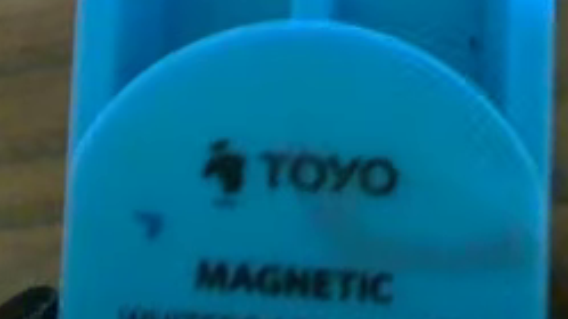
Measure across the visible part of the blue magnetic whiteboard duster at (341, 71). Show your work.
True size ≈ 5.2 cm
Endpoints: (77, 65), (551, 76)
Apparent size = √((551 - 77)² + (76 - 65)²) = 474 px
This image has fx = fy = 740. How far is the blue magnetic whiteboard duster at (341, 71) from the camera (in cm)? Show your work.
Depth = focal length × true size / apparent size = 740 × 5.2 / 474 = 8.1 cm
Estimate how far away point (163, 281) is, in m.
0.076
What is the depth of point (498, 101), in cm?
8.1
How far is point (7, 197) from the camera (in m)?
0.107
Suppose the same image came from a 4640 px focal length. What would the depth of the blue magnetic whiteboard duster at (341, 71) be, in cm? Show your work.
Depth = focal length × true size / apparent size = 4640 × 5.2 / 474 = 50.9 cm
